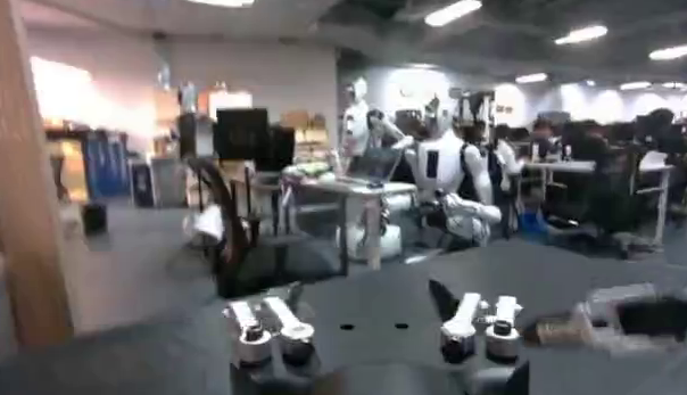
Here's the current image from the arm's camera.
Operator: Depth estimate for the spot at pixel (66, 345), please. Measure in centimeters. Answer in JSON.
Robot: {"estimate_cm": 51}
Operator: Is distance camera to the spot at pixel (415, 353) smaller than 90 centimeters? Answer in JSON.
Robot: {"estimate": true}
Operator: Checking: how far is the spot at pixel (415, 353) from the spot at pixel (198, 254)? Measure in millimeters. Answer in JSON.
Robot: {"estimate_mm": 3502}
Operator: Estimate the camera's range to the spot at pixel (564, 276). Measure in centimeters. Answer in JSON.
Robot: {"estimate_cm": 68}
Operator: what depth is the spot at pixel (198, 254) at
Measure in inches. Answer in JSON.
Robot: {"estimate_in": 142}
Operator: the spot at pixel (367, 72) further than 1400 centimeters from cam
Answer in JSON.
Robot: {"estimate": false}
